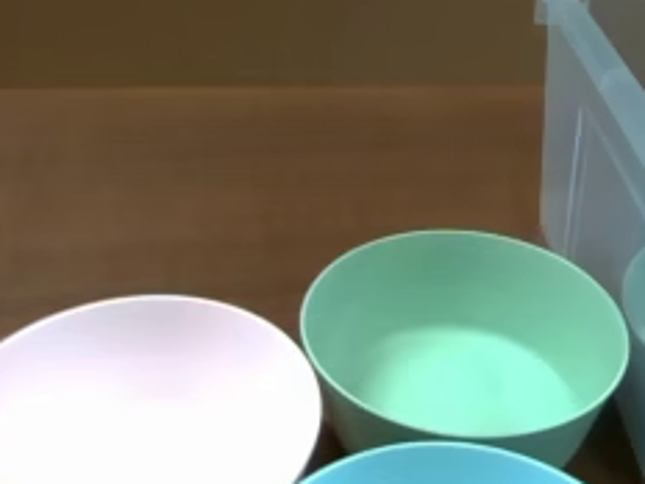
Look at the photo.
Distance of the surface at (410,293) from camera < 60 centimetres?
yes
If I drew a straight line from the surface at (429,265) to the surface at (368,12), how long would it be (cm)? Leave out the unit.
26.8
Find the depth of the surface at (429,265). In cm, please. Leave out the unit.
37.7
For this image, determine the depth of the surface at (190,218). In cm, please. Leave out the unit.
47.4
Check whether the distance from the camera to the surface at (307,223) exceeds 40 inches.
no
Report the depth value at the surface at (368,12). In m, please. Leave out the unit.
0.590
